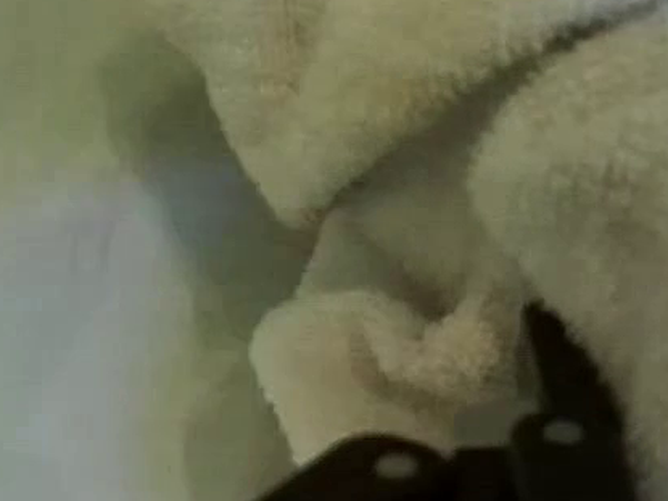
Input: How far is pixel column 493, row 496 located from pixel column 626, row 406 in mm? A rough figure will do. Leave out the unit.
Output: 26
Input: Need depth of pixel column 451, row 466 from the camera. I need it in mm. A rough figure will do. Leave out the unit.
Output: 122
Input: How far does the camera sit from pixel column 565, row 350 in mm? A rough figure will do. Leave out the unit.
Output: 150
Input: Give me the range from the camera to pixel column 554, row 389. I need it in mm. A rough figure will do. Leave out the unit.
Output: 141
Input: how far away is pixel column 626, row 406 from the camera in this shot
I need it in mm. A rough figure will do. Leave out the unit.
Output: 141
